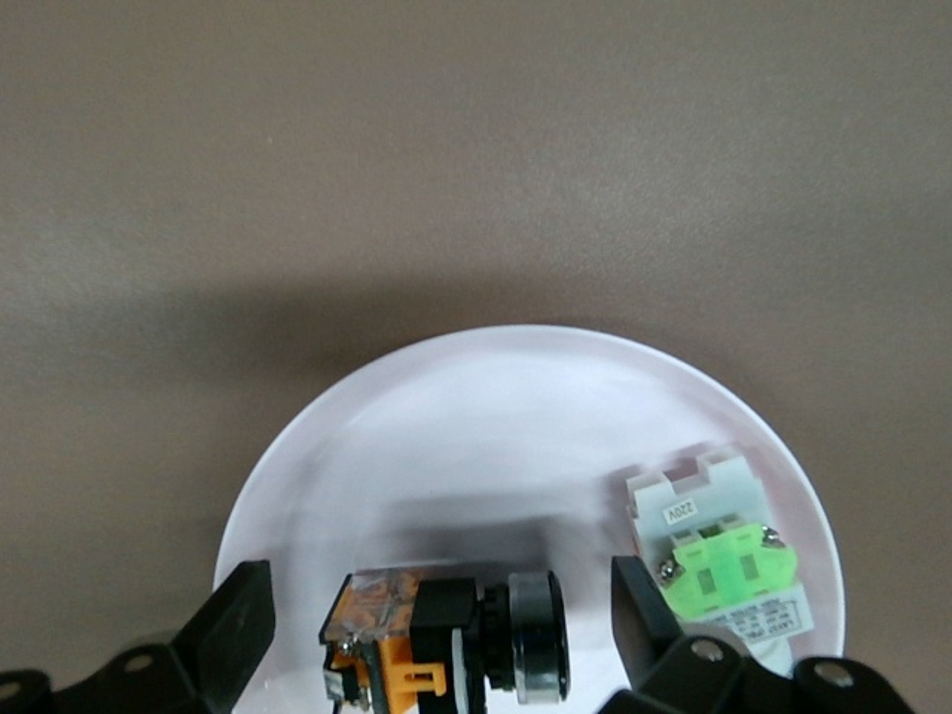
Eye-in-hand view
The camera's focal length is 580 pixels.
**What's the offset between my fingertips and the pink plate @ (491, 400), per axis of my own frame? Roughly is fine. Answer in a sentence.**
From the current fingertip position, the pink plate @ (491, 400) is reached by moving 15mm right, 46mm up and 12mm forward.

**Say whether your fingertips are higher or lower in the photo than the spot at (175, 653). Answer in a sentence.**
In the photo, the fingertips appear higher than the spot at (175, 653).

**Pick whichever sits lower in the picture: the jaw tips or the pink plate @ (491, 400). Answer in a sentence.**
In the picture, the jaw tips appear lower than the pink plate @ (491, 400).

